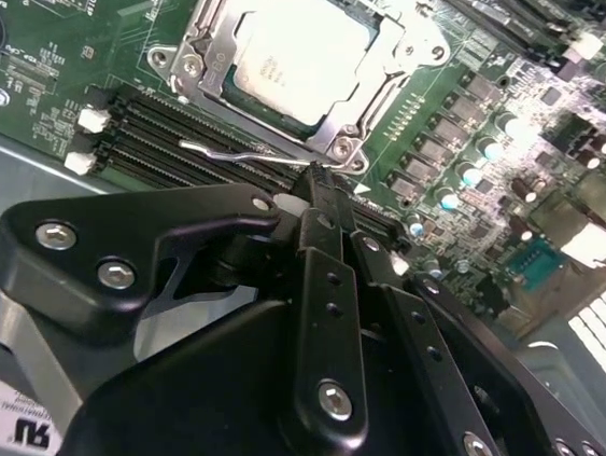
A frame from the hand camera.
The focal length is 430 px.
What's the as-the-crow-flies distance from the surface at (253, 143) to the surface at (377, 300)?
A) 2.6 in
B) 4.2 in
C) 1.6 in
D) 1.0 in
B
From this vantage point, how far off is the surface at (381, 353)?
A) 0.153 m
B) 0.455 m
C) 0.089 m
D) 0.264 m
C
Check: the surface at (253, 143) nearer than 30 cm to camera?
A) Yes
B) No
A
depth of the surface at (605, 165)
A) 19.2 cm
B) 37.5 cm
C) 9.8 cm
A
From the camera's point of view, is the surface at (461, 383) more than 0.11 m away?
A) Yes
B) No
B
